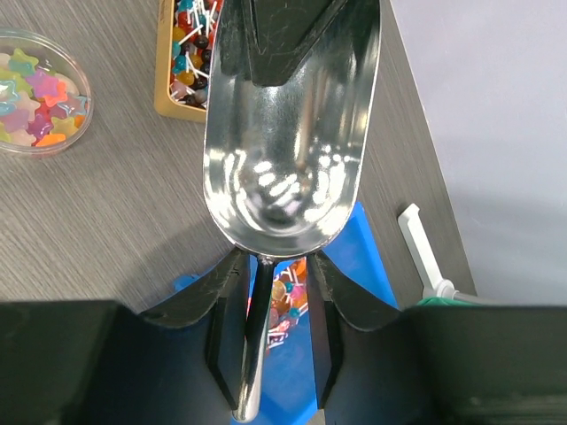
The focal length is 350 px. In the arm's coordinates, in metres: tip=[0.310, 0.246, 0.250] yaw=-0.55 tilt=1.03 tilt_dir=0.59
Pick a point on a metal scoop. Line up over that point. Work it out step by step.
Metal scoop: at (292, 88)
Going straight down, the gripper lands at: (146, 234)
Gap right in the image: about -0.008 m, after correcting for the viewing angle (in raw pixels, the point is right of the landing spot)
Gap up in the image: about 0.064 m
Image right, in the arm's axes = (cos(yaw), sin(yaw)) = (cos(-0.55), sin(-0.55)) = (0.853, -0.523)
Image up, in the arm's axes = (-sin(yaw), cos(yaw)) = (0.523, 0.853)
Move = gap right * image right + gap up * image up = -0.008 * (0.853, -0.523) + 0.064 * (0.523, 0.853) = (0.027, 0.059) m
Goal = tip + move = (0.310, 0.246) + (0.027, 0.059) = (0.337, 0.305) m
Length of the move = sqrt(0.027^2 + 0.059^2) = 0.065 m
Lined up to begin with (within 0.02 m)? 0.065 >= 0.02, so no
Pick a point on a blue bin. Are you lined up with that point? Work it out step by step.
Blue bin: at (288, 403)
Going straight down, the gripper lands at: (146, 234)
Gap right in the image: about 0.115 m
Gap up in the image: about -0.164 m
Image right, in the arm's axes = (cos(yaw), sin(yaw)) = (cos(-0.55), sin(-0.55)) = (0.853, -0.523)
Image up, in the arm's axes = (-sin(yaw), cos(yaw)) = (0.523, 0.853)
Move = gap right * image right + gap up * image up = 0.115 * (0.853, -0.523) + (-0.164) * (0.523, 0.853) = (0.012, -0.200) m
Goal = tip + move = (0.310, 0.246) + (0.012, -0.200) = (0.322, 0.046) m
Length of the move = sqrt(0.012^2 + (-0.200)^2) = 0.200 m
Lined up (within 0.02 m)? 0.200 >= 0.02, so no
